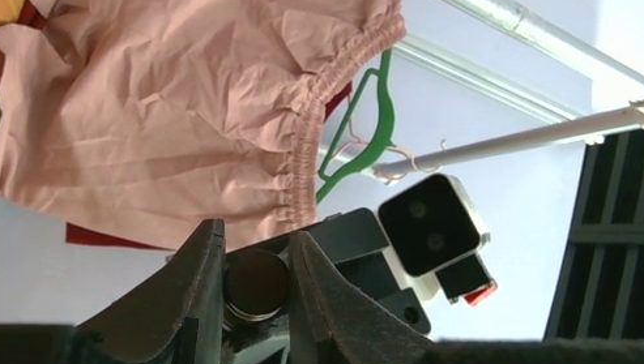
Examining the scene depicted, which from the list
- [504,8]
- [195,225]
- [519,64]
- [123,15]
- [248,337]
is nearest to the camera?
[248,337]

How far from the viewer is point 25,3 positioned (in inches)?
22.10

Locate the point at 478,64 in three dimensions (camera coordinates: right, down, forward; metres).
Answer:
(0.241, -0.184, 0.906)

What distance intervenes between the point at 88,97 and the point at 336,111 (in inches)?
13.07

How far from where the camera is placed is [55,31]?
0.589 meters

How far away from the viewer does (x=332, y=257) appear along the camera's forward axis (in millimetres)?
236

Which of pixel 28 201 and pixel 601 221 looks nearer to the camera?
pixel 28 201

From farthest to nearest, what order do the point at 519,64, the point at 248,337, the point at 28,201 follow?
the point at 519,64 > the point at 28,201 > the point at 248,337

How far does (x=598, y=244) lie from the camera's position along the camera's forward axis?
241.6 centimetres

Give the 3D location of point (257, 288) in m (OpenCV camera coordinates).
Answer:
(-0.016, 0.025, 0.134)

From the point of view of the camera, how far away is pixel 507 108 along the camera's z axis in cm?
97.5

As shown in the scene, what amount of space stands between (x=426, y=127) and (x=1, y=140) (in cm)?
61.9

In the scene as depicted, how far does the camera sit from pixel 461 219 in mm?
278

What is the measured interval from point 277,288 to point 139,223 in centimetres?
56.7

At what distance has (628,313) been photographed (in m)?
2.266

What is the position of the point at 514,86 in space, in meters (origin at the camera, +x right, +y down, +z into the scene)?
(0.303, -0.153, 0.937)

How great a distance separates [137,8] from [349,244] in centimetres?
44.9

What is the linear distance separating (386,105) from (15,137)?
438 millimetres

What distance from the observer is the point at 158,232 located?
2.198 feet

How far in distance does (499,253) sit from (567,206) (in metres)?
0.170

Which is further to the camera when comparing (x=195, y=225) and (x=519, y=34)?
(x=195, y=225)

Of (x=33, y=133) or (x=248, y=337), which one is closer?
(x=248, y=337)

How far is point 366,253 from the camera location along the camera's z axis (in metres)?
0.251
